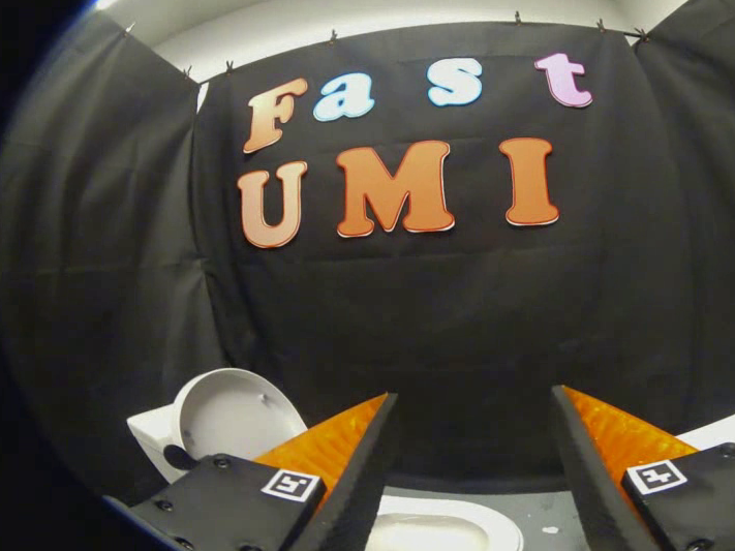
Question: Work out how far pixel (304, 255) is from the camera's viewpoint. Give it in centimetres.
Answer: Looks like 125.4cm.

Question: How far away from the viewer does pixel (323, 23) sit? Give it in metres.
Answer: 1.370m, roughly.

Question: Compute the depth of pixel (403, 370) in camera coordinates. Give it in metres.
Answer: That's 1.126m.

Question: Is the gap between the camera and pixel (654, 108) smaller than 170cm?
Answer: Yes

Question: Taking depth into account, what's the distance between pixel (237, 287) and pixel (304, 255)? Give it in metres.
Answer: 0.397m

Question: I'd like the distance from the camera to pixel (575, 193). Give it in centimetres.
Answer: Somewhere near 92.7cm.

